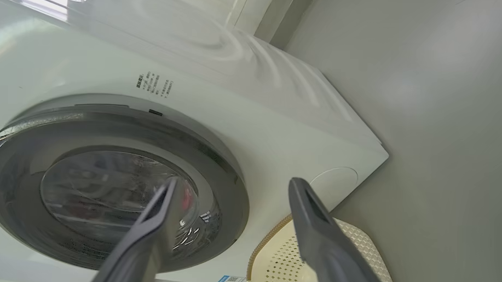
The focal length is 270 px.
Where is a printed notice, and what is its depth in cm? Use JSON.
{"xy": [153, 82], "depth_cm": 39.3}
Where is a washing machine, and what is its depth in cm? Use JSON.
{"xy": [85, 93], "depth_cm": 39.7}
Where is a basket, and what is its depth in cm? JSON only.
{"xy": [282, 279], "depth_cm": 69.1}
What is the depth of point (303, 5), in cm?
108.5
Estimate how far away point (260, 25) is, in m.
1.314
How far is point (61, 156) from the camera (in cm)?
45.2
